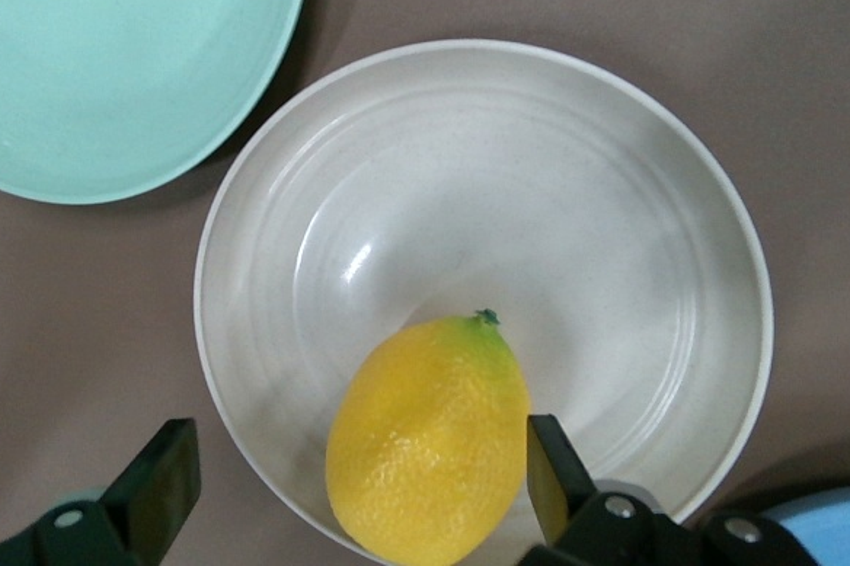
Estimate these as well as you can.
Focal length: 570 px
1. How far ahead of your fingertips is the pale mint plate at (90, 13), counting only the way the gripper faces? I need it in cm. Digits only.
7.3
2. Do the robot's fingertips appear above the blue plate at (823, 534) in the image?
yes
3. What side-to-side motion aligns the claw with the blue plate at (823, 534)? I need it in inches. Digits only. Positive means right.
+5.8
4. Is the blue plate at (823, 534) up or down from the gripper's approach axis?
down
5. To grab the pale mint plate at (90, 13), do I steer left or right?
left
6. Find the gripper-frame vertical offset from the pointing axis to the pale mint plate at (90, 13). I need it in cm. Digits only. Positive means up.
+13.3
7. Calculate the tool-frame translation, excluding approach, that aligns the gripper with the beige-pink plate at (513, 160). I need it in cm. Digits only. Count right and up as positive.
(+5.0, +7.6)
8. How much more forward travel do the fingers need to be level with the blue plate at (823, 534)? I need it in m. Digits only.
0.011
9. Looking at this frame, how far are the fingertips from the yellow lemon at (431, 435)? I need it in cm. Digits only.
2.0
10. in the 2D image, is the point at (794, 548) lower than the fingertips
yes
